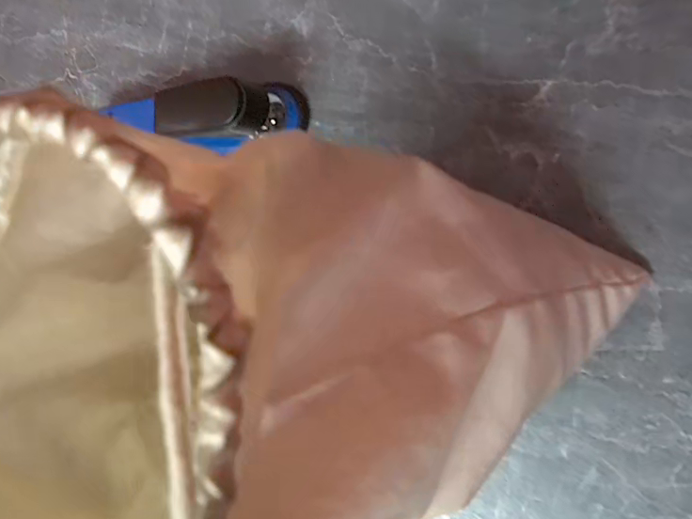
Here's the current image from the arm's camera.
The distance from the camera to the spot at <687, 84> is 32.0 centimetres.
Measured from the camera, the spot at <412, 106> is 35.5 centimetres away.
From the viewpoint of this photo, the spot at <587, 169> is 33.2 centimetres away.
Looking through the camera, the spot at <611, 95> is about 32.8 centimetres away.
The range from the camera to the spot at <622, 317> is 32.9 centimetres.
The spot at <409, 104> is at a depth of 35.6 centimetres.
